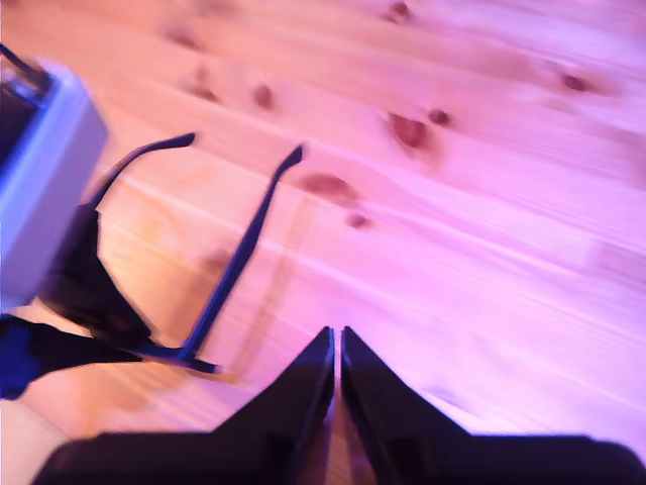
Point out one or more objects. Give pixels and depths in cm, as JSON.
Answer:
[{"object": "sunglasses", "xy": [237, 258], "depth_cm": 33.6}, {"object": "table", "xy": [485, 202], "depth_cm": 32.5}, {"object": "white box", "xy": [40, 172], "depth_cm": 12.0}]

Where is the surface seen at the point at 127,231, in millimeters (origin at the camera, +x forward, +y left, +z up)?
(361, 159, 10)

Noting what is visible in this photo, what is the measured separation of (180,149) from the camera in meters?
0.388

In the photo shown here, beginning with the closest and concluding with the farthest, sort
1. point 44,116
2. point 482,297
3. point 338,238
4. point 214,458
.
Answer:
point 214,458 → point 44,116 → point 482,297 → point 338,238

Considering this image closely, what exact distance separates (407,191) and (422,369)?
129 mm

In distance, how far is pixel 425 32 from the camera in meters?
0.402

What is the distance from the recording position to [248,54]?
1.390 feet

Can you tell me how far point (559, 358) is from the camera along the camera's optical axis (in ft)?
0.899

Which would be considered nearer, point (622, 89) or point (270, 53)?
point (622, 89)

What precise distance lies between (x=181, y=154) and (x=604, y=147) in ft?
1.073

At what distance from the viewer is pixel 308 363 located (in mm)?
106

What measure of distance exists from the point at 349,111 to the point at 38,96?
276 mm

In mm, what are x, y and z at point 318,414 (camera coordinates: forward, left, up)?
(95, 2, -35)

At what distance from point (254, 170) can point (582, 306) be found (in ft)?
0.828

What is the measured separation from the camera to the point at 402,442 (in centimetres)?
6.5

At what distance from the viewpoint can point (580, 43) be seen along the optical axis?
1.218 ft

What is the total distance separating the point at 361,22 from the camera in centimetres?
41.9

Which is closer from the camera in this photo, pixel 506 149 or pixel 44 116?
pixel 44 116
